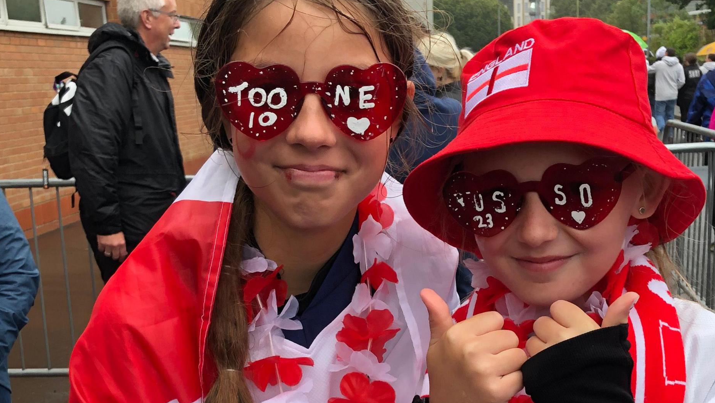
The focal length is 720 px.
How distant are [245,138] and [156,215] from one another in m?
3.02

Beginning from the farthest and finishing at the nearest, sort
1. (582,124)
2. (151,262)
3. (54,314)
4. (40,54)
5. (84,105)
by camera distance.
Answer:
(40,54) → (54,314) → (84,105) → (151,262) → (582,124)

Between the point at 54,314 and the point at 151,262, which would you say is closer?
the point at 151,262

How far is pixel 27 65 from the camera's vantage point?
8.75m

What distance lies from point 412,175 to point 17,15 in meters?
8.55

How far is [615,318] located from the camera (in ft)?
3.63

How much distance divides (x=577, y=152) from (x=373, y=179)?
0.43 m

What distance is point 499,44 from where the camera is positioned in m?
1.43

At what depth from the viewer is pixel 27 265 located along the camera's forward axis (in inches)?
105

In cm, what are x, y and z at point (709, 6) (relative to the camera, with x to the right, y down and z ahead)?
(1732, -960, 3454)

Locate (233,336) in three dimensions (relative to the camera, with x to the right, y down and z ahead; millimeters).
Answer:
(-243, 264, 1442)

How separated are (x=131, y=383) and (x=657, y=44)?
152ft

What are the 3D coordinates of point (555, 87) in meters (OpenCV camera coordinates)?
(0.36, -0.21, 1.30)

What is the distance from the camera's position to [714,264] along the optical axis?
4.44 metres

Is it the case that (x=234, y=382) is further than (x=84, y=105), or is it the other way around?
(x=84, y=105)

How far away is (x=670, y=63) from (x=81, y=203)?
40.4 ft

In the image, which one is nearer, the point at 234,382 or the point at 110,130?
the point at 234,382

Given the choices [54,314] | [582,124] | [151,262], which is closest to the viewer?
[582,124]

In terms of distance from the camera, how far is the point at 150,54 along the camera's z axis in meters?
4.29

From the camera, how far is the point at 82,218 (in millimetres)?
4299

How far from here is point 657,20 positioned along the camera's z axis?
186 ft

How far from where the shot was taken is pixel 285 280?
64.7 inches

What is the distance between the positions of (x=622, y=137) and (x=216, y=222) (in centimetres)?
82
